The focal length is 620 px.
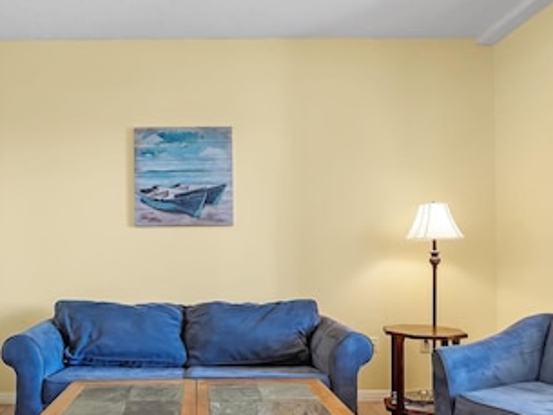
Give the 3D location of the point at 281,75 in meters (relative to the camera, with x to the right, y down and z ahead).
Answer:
(0.02, -0.98, 4.71)

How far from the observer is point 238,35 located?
4.60 m

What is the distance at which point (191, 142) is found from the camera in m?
4.55

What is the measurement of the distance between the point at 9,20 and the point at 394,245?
3160 mm

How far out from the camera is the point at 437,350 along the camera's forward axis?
128 inches

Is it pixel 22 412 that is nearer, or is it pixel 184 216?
pixel 22 412

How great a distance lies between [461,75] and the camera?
16.1 feet

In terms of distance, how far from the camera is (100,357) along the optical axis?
12.6 feet

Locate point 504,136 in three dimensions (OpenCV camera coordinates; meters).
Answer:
(1.61, -0.50, 4.76)

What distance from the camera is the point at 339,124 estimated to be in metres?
4.75

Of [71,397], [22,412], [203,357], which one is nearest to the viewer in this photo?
[71,397]

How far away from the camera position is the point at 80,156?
14.7 ft

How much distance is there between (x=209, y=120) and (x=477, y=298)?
2375 millimetres

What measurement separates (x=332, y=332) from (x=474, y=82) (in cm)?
230

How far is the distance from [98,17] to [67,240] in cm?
159

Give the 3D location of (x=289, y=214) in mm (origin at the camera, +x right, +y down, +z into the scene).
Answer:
(78, 56, 4653)

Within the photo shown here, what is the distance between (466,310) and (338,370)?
164 cm

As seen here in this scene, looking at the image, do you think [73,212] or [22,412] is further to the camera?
[73,212]

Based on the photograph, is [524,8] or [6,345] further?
[524,8]

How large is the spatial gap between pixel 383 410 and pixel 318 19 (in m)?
2.77

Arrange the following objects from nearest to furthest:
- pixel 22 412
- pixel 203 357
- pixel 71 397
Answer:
pixel 71 397, pixel 22 412, pixel 203 357

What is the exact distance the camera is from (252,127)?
15.3 feet

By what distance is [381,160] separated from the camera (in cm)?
477
